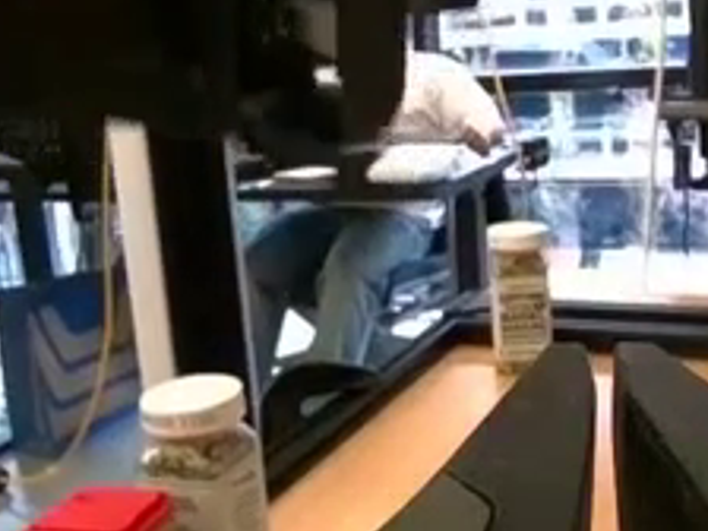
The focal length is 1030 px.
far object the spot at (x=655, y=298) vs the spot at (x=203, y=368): the spot at (x=203, y=368)
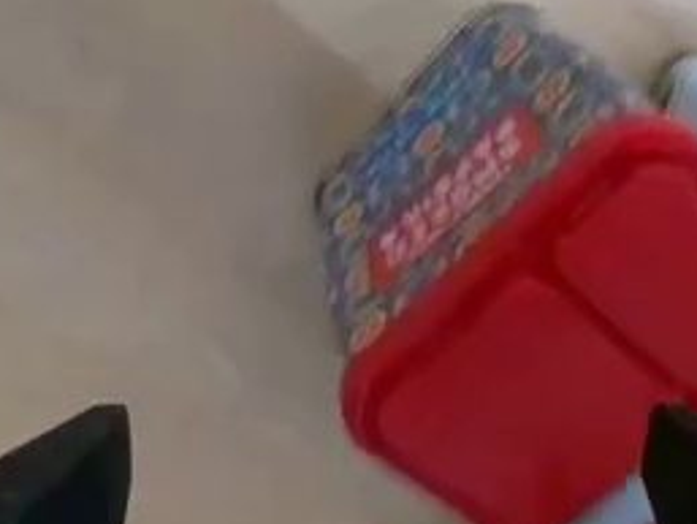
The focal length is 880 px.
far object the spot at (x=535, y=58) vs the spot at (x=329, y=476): the spot at (x=329, y=476)
